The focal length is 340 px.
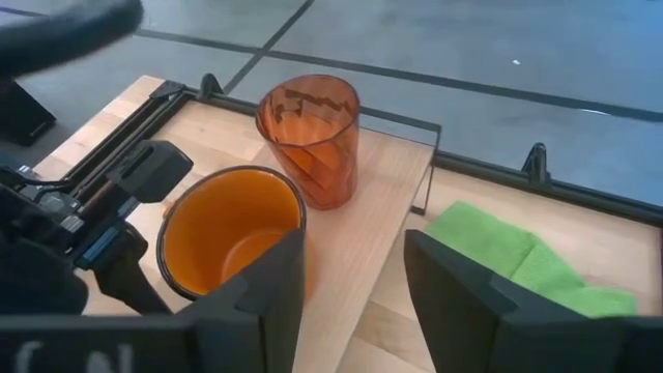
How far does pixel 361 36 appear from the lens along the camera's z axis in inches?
95.31

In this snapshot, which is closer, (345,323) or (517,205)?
(345,323)

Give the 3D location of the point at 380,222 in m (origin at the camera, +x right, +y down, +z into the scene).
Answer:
(0.050, 0.036, 0.343)

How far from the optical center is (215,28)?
9.327 feet

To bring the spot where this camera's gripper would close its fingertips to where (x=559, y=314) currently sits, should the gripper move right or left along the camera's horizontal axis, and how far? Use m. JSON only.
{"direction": "right", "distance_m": 0.027}

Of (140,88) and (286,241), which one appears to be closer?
(286,241)

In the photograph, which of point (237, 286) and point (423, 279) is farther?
point (423, 279)

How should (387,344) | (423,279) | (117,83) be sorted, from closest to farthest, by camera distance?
(423,279) < (387,344) < (117,83)

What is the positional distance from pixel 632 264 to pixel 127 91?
3.350ft

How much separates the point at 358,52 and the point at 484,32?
831 millimetres

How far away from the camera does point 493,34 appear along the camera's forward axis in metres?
2.174

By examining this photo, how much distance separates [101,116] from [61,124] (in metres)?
2.132

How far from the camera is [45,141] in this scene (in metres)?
2.289

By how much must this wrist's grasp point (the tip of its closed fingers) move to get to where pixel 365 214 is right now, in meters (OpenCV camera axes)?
(0.025, 0.011, 0.241)

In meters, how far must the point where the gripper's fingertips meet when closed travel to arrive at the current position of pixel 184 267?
0.198

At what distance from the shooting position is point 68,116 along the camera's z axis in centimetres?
241.7

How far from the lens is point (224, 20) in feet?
9.543

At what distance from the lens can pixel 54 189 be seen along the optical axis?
1.998 feet

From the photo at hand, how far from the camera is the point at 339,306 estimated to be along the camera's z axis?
0.984 ft

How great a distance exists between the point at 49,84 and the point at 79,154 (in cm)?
278.0

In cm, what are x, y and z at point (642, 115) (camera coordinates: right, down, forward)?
(152.2, -34.8, 163.0)

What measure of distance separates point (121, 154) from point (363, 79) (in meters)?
1.701

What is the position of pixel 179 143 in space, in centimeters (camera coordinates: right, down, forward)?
(-30.6, -8.7, 67.7)

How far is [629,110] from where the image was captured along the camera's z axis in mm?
1660

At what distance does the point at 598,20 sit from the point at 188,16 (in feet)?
10.462

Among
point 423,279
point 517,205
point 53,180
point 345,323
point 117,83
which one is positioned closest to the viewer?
point 423,279

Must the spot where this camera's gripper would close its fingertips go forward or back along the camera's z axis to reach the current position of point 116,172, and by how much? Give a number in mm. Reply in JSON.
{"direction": "forward", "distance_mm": 78}
